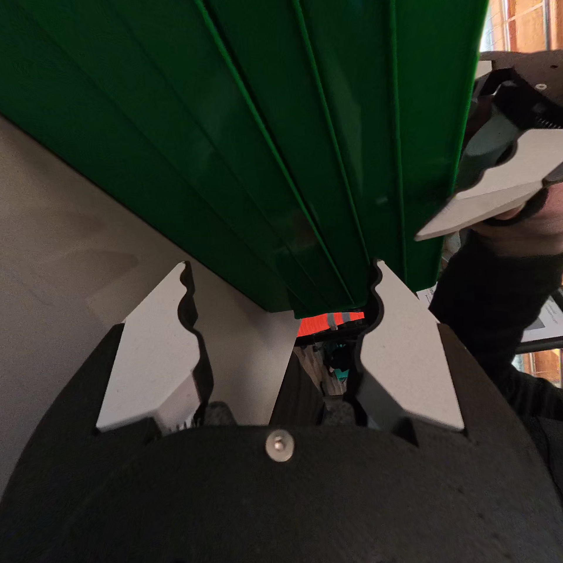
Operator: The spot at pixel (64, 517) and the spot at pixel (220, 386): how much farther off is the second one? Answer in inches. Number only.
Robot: 5.5
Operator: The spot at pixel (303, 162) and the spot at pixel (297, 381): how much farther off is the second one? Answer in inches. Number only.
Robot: 9.5
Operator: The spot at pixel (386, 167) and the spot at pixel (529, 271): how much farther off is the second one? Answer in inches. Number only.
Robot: 4.0
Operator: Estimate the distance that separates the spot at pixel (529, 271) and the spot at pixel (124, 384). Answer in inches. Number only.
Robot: 12.7
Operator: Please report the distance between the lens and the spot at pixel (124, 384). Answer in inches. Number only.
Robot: 2.6
